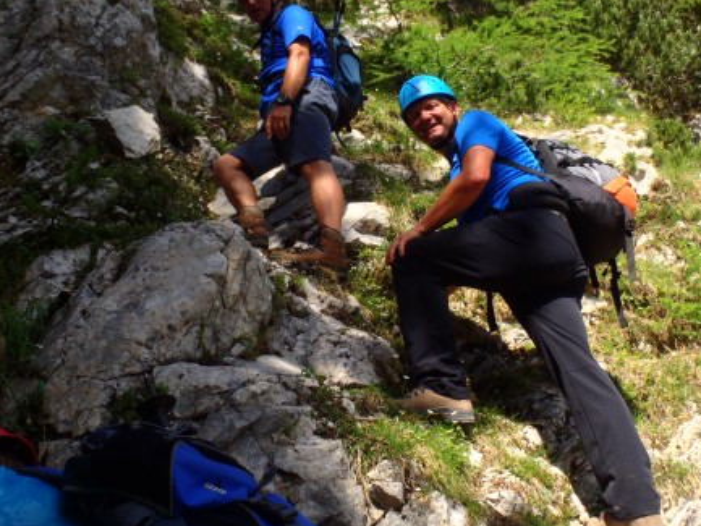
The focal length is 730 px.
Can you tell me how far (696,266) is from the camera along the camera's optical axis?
244 inches

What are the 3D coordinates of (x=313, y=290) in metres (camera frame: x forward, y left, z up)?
(5.37, 0.27, -0.20)

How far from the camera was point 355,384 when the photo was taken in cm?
465

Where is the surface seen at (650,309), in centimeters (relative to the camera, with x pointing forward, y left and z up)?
(591, -241, -37)

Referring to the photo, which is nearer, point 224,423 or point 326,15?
point 224,423

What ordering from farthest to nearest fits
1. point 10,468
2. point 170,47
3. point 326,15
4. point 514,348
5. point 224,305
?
point 326,15 → point 170,47 → point 514,348 → point 224,305 → point 10,468

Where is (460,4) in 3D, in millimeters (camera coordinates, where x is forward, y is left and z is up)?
(10385, -1599, 3758)

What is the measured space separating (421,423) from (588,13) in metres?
7.78

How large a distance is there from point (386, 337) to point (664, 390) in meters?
1.98

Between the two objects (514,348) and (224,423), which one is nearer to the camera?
(224,423)

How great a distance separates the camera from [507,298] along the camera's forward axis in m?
4.50

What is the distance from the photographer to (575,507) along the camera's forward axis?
4351 millimetres

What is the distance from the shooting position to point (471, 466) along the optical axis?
14.0 ft

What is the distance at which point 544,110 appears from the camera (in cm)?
872

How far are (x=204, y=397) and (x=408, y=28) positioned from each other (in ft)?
23.4

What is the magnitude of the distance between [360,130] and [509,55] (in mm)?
2225

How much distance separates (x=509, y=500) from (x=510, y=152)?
210cm

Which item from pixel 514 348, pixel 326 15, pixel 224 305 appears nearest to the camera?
pixel 224 305

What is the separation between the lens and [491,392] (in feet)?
16.9

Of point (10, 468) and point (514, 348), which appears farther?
point (514, 348)

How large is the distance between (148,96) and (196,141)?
2.04 ft

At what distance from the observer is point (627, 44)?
31.1ft

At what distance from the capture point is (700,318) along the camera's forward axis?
225 inches
